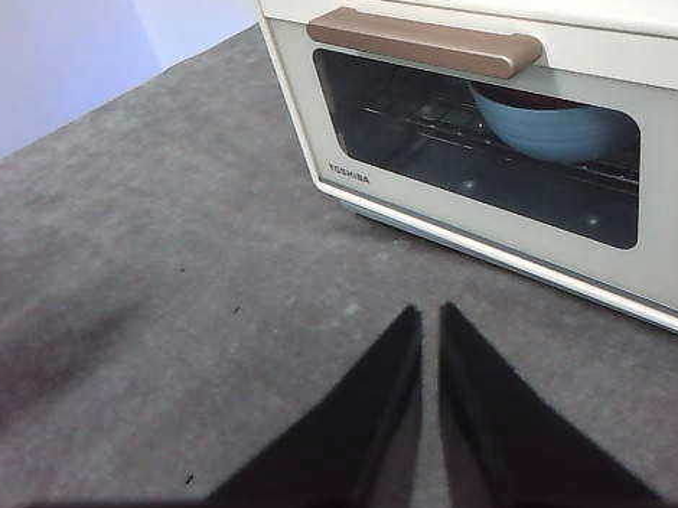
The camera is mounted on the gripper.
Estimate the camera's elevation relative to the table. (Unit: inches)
roughly 12.6 inches
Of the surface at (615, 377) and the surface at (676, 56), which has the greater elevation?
the surface at (676, 56)
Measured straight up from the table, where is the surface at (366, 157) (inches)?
roughly 2.7 inches
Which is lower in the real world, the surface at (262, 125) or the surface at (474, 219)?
the surface at (262, 125)
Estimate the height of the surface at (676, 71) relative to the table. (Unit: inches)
roughly 7.2 inches
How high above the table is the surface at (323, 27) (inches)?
roughly 7.4 inches
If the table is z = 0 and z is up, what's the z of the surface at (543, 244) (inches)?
roughly 2.0 inches
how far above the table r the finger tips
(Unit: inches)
roughly 8.9 inches
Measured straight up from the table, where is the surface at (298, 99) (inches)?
roughly 4.4 inches
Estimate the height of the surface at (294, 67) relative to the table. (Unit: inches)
roughly 5.5 inches
